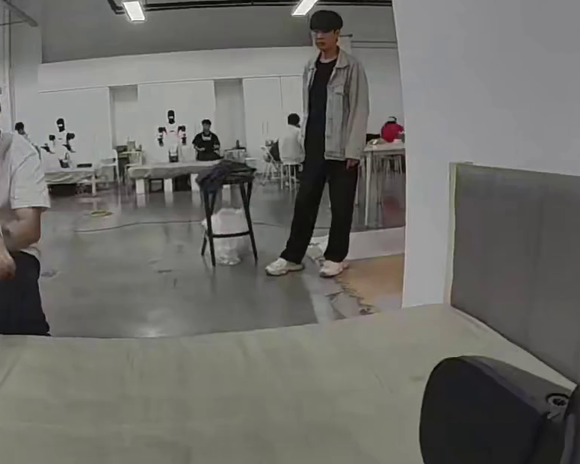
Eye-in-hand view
Query: What depth does the camera see point column 76, row 311 at?
a) 495.8 centimeters
b) 226.5 centimeters
Result: b
Query: Can you tell if point column 127, row 450 is closer to the camera than point column 300, row 259?
a) Yes
b) No
Result: a
Query: Taking point column 96, row 432 as the closer one, how much farther is point column 184, row 358?
a) 28.7 centimeters
b) 13.5 centimeters
Result: a
Query: Tell me the distance from the camera to point column 313, row 284.
a) 277.4 centimeters
b) 1147.1 centimeters
c) 136.4 centimeters
d) 564.1 centimeters
Result: a
Query: Give me the depth of point column 115, row 450.
a) 58.6 centimeters
b) 21.5 centimeters
c) 35.5 centimeters
d) 96.7 centimeters
Result: a
